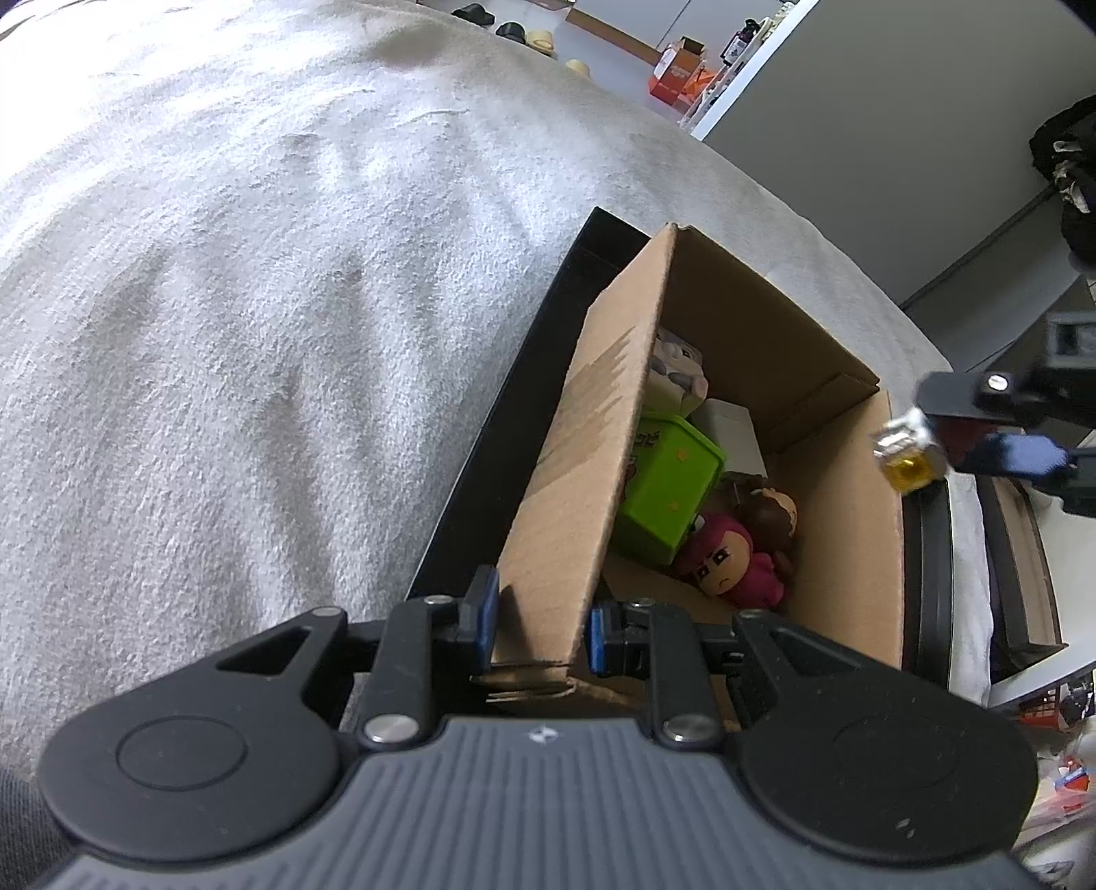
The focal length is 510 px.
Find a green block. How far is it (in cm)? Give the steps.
Location: (675, 465)
Endpoints: (636, 558), (688, 424)
Apparent span = sqrt((688 - 636)^2 + (558 - 424)^2) = 144 px
True span: about 6.2 cm
Depth = focal length * true span / apparent span = 510 * 6.2 / 144 = 22.0 cm
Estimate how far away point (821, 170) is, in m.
1.223
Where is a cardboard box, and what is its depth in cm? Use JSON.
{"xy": [816, 406], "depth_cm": 26.5}
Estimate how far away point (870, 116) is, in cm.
100.2
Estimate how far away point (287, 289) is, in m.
0.229
